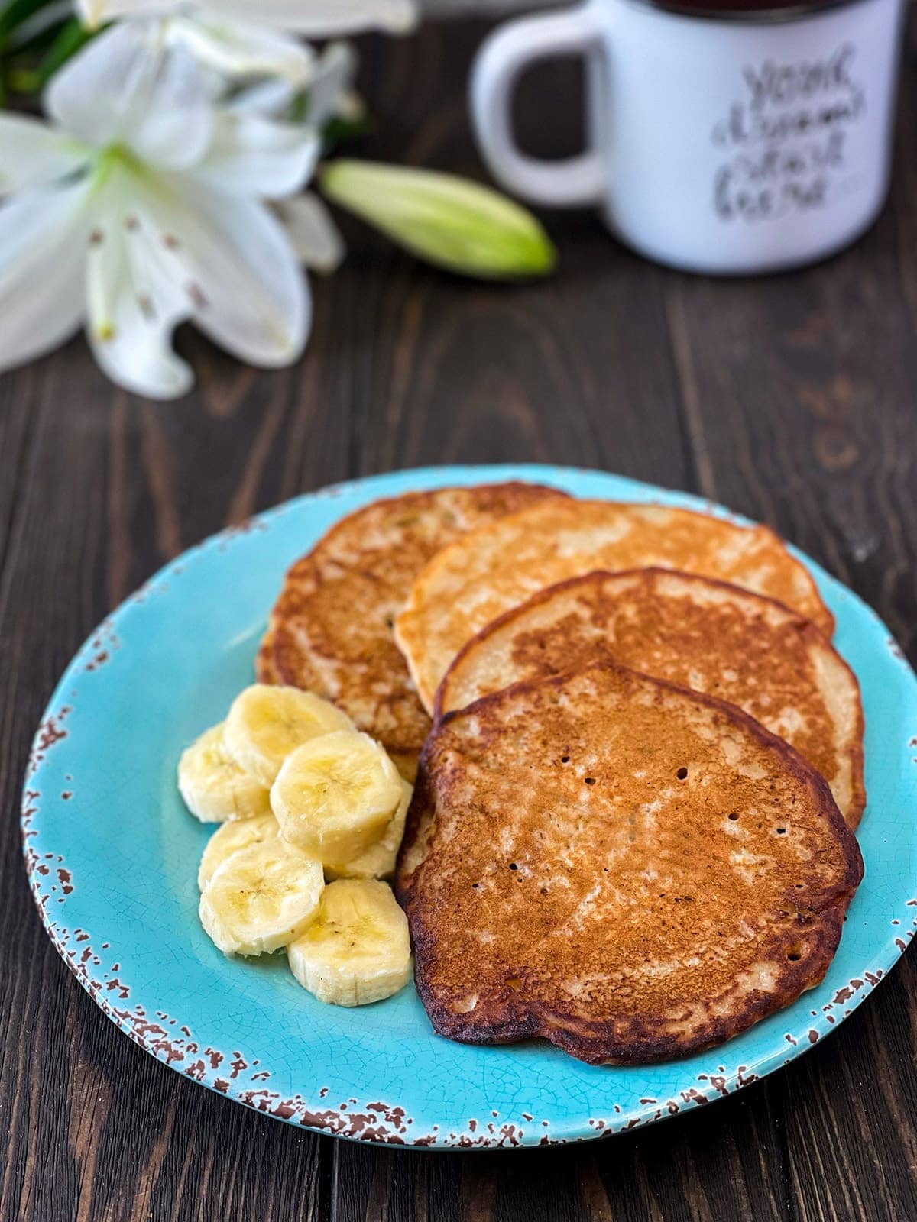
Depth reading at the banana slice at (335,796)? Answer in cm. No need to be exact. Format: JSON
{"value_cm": 52}
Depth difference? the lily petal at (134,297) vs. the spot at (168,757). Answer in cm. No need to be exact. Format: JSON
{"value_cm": 16}
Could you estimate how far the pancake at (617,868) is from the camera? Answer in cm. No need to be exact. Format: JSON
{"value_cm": 50}
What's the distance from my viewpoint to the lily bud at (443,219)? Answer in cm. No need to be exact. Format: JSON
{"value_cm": 78}
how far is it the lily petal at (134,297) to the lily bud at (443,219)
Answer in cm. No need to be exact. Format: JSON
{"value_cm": 13}
